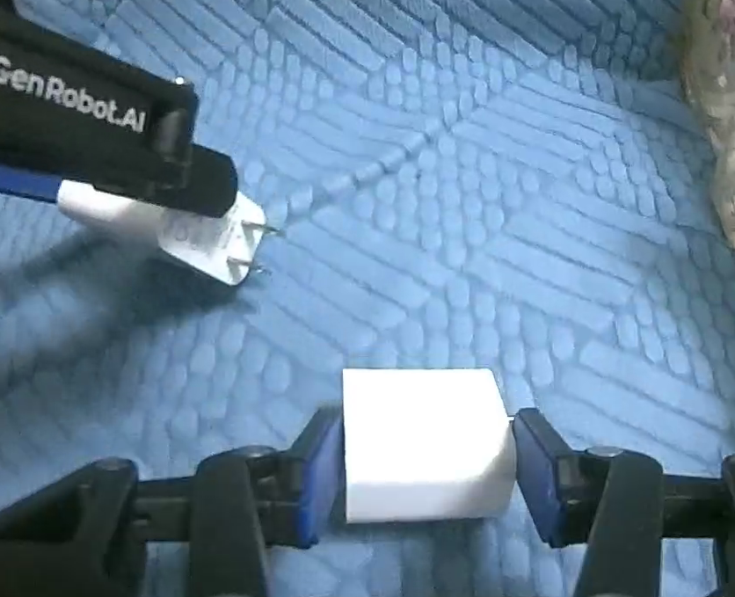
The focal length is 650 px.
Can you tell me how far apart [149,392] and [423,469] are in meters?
0.114

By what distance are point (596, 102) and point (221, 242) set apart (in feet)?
0.664

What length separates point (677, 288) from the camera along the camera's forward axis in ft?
0.741

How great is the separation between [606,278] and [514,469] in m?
0.120

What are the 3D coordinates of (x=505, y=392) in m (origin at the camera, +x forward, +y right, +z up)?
(0.205, 0.044, -0.030)

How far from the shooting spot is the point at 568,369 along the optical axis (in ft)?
0.681

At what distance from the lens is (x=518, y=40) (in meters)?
0.310

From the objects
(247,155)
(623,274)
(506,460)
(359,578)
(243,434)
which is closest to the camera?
(506,460)

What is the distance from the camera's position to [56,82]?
0.101 m

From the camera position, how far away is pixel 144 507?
8.8 cm

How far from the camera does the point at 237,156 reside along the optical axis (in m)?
0.278

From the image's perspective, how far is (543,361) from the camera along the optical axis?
210 mm

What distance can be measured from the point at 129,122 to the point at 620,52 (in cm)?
27.2

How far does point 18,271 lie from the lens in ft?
0.793

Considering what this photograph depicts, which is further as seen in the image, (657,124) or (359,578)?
(657,124)

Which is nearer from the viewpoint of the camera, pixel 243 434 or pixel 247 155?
pixel 243 434

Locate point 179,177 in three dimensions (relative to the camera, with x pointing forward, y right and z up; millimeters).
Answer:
(132, -40, 25)

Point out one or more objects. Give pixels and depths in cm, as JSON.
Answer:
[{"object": "cushion", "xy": [413, 76], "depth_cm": 30.7}, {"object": "adapter", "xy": [198, 243], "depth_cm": 19.2}]
